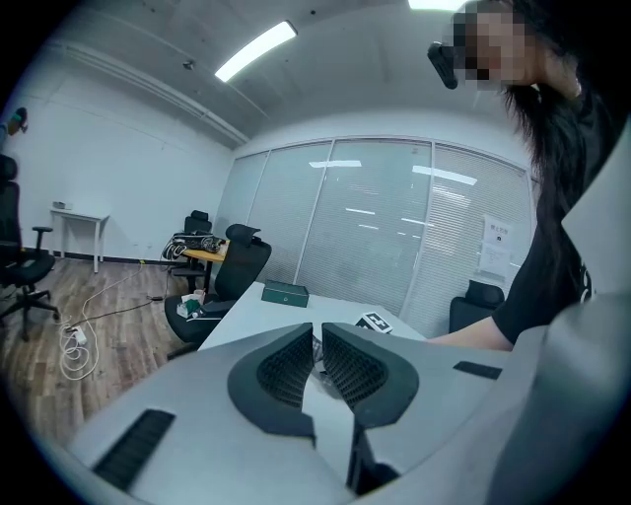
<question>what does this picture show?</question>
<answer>a gripper's view of a light table in an office room, with a person in black on the right and several office chairs around.</answer>
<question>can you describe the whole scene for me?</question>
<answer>it's a wide fisheye view of an office-like room with pale walls, a wood-look floor and glass partitions with blinds. a dark gripper sits in front over a light table, with office chairs around and a white cable on the floor to the left. a person with long dark hair and a black top leans in on the right, their face pixelated.</answer>
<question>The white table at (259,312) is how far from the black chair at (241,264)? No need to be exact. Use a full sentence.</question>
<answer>The estimated distance from the white table at (259,312) to the black chair at (241,264) is 0.6 meters.</answer>
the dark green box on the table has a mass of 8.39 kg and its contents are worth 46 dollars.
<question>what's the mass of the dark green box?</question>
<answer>8.39 kg</answer>
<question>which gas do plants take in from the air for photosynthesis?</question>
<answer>carbon dioxide</answer>
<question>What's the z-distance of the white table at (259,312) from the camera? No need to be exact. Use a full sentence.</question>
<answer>Relative to the camera, the white table at (259,312) sits at a depth of 0.6 meters.</answer>
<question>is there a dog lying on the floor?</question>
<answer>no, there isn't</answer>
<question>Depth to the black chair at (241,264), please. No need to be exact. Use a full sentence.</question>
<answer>The range from the camera to the black chair at (241,264) is 1.0 meters.</answer>
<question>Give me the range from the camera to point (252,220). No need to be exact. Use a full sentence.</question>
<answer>Point (252,220) is at a depth of 1.9 meters.</answer>
